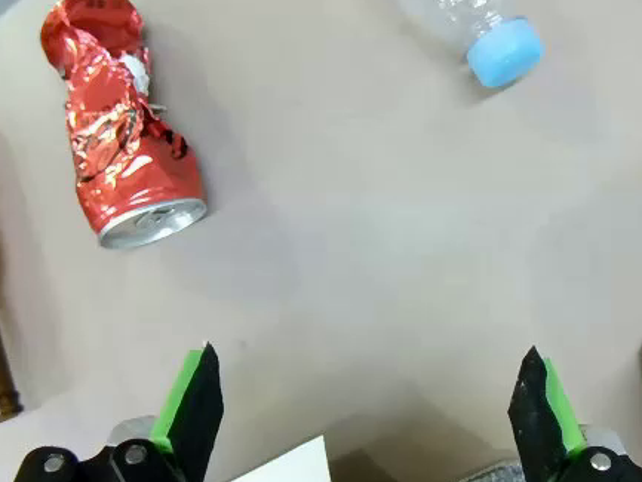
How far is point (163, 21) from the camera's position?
0.27 metres

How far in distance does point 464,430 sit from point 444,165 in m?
0.12

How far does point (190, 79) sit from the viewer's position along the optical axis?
0.871 feet

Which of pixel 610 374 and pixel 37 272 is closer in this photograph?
pixel 610 374

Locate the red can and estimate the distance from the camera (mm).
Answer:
(119, 131), 221 mm

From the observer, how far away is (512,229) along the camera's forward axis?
0.23 metres

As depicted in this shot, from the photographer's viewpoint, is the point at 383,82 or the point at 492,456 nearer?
the point at 492,456

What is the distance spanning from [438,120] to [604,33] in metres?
0.10

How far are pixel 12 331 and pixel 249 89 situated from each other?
0.630 feet

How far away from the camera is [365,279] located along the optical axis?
24.3 cm

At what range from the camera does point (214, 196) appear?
0.847 feet

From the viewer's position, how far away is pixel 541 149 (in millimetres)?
233

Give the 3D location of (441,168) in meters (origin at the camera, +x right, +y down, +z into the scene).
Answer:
(0.055, -0.033, 0.241)

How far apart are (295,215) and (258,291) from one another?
3.9cm

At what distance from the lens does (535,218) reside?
232 millimetres

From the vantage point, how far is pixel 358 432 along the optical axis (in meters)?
0.24

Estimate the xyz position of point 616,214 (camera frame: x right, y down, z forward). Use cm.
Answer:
(13.8, -1.2, 22.5)
